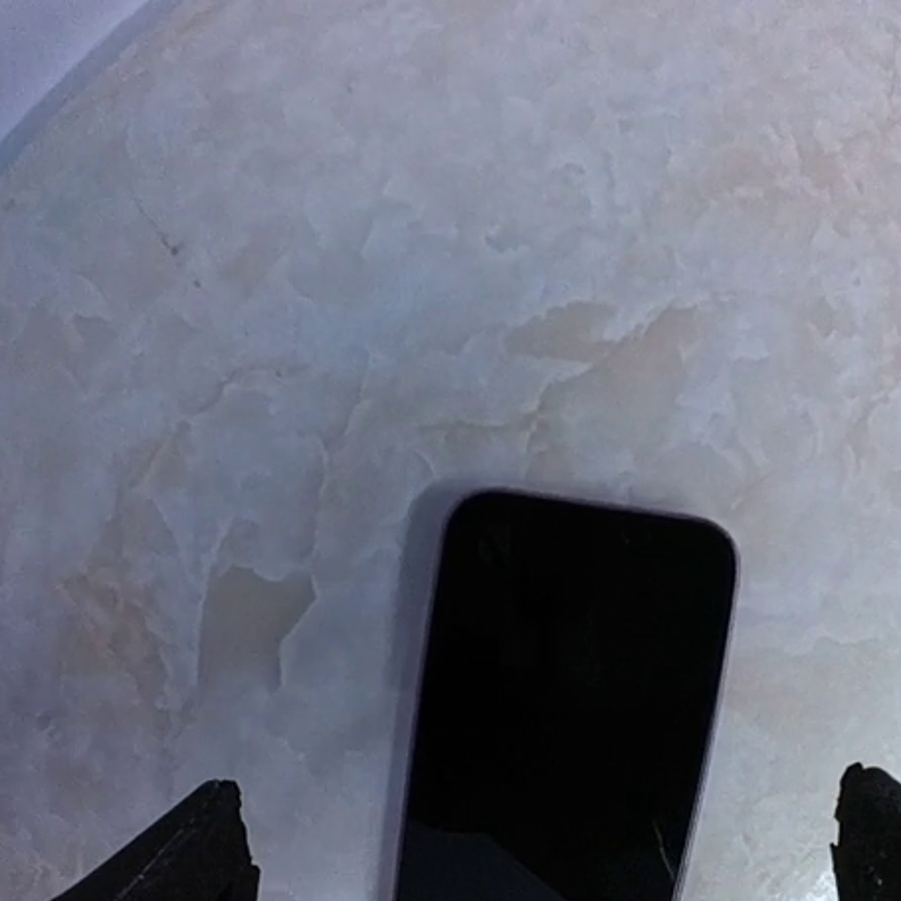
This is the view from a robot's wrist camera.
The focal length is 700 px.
What's the along-axis gap between the gripper tips and the phone seen at (581, 614) in cm? No need to be exact.

7 centimeters.

On which side, left or right, of the fingers is the phone seen at (581, 614)?

Right.

